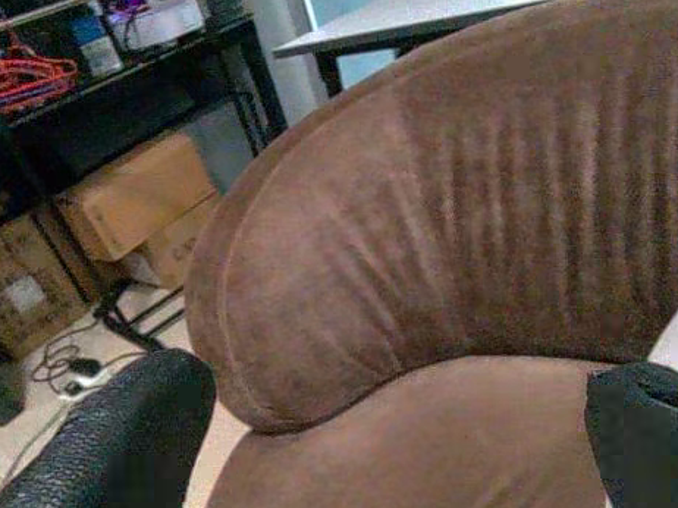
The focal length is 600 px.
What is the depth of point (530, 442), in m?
0.601
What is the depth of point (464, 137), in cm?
66.6
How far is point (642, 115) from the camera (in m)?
0.574
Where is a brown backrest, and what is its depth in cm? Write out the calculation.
Pixel: (529, 187)
Opposite edges: (473, 29), (540, 354)
Size in the image = √((540 - 473)² + (354 - 29)²) = 332 px
Real size ≈ 38.5 cm
Distance = focal length · real size / size in the image = 600 · 38.5 / 332 = 69.6 cm
